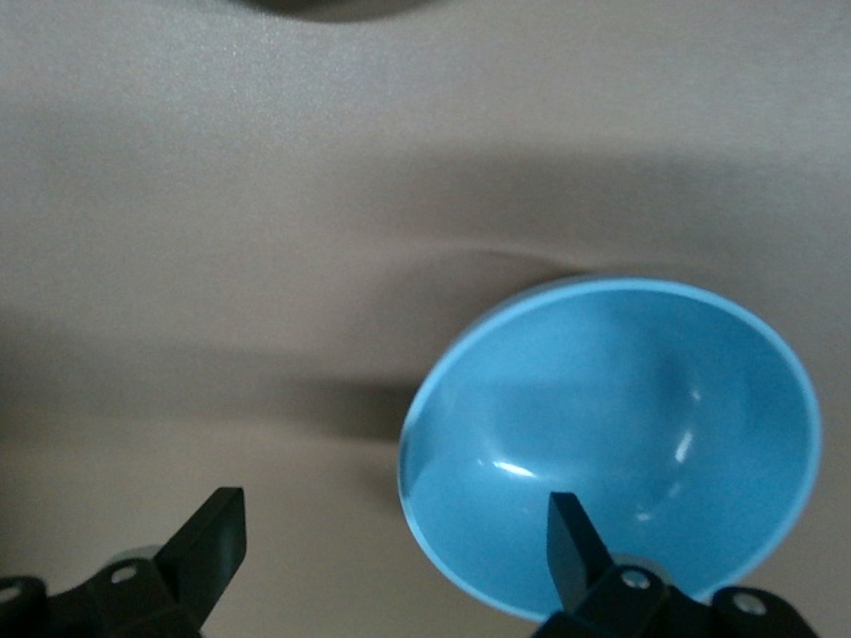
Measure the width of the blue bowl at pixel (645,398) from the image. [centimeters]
The blue bowl at pixel (645,398) is roughly 13.7 cm across.
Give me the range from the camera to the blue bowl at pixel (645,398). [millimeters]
The camera is separated from the blue bowl at pixel (645,398) by 209 mm.
